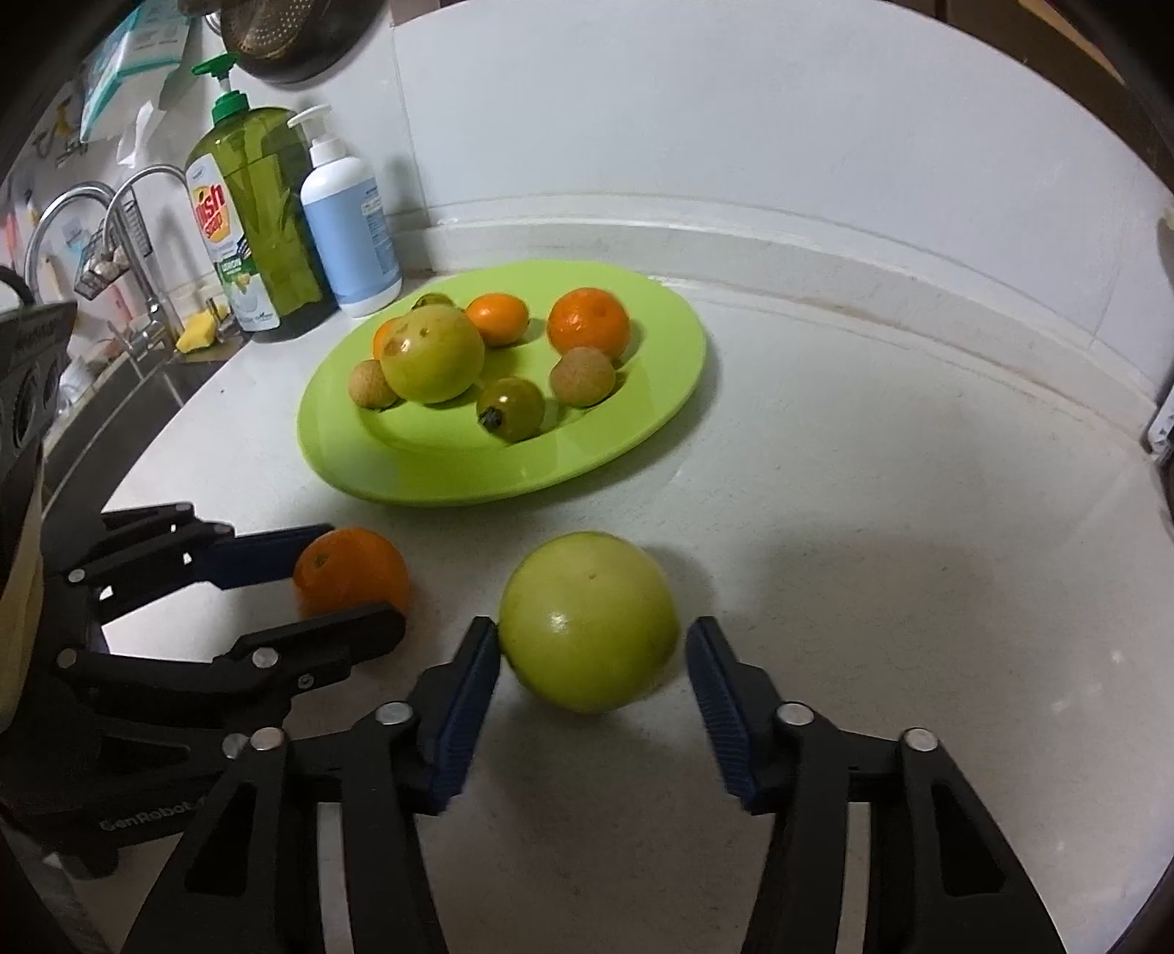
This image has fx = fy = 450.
If each object's y is its pixel distance from the top edge of the image, which is farther from zero, the large green fruit at 588,627 or the orange at 588,316?
=> the large green fruit
Ranking the objects by how close they appear to the image's bottom edge, closest first, does the large green fruit at 588,627 rank above the orange at 588,316?
=> yes
If depth is the z coordinate along the optical axis, pointing away from the lens, is the depth of the large green fruit at 588,627 higher than that of the orange at 588,316?
=> no
Applying a synthetic depth-of-field filter focused right near the lens, which would lose less detail, the orange at 588,316 or the large green fruit at 588,627?
=> the large green fruit
